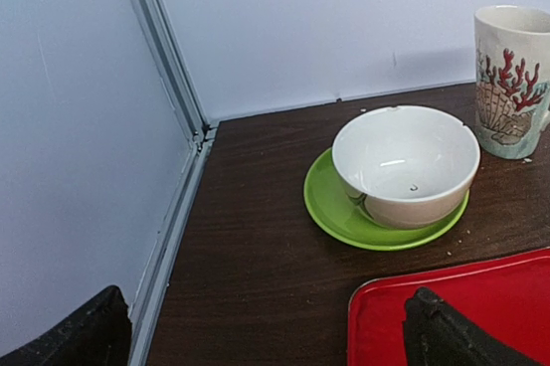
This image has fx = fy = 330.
[request] To move the red tray at pixel x=516, y=296 off the picture by the shortest route, should it be slid right or left?
[reply] Right.
[request] Hit the white bowl at pixel x=410, y=157 sideways toward the nearest side edge of the frame. Which way is that, left or right?
[reply] Right.
